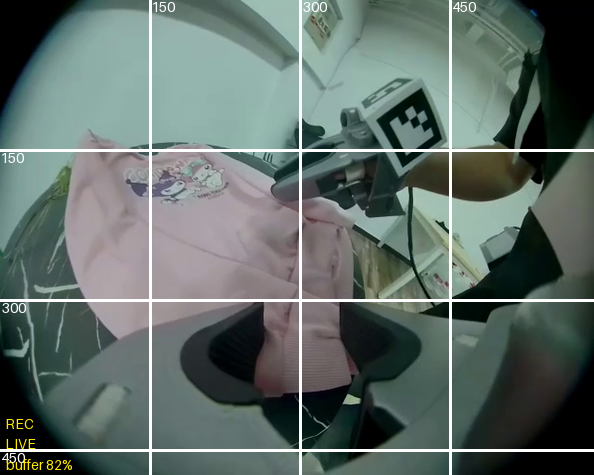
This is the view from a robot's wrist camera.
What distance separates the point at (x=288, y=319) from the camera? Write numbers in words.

four inches

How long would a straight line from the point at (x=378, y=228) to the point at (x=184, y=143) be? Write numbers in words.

eighty-three inches

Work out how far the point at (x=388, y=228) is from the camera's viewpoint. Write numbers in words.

sixty-nine inches

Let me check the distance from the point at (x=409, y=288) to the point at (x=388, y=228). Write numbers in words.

thirty-three inches

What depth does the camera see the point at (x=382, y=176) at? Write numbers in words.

five inches

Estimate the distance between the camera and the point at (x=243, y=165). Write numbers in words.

thirteen inches

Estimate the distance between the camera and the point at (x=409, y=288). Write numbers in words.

fifty-five inches

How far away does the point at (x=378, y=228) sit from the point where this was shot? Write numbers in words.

seventy-two inches

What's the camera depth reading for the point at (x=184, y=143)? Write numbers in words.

sixteen inches

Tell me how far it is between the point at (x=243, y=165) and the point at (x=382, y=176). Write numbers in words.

thirteen inches

